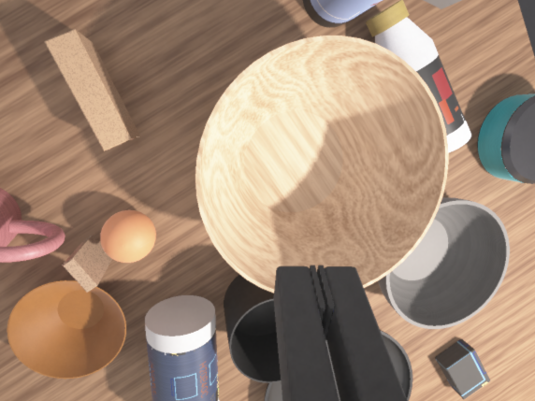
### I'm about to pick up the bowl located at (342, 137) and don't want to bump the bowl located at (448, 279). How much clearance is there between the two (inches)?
1.0

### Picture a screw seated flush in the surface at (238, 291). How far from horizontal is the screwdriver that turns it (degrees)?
1

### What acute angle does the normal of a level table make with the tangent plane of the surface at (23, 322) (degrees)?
37

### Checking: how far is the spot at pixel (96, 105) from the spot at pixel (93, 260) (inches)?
4.8

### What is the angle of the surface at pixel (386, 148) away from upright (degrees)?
31

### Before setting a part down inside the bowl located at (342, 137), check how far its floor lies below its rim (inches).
3.0

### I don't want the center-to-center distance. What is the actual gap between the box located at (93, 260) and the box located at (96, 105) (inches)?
3.2

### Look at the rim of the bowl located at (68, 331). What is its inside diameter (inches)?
3.4

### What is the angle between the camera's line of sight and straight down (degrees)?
19

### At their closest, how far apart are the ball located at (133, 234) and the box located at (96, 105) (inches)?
2.0

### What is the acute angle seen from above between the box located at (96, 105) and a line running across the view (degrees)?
68

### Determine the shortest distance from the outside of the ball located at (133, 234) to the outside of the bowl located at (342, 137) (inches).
2.4

